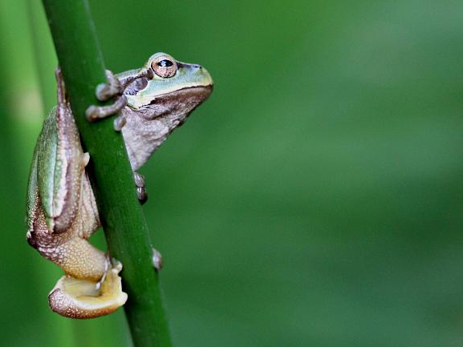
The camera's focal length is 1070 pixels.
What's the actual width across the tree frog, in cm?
1.5 cm
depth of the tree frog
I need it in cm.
Somewhere near 13.1 cm.
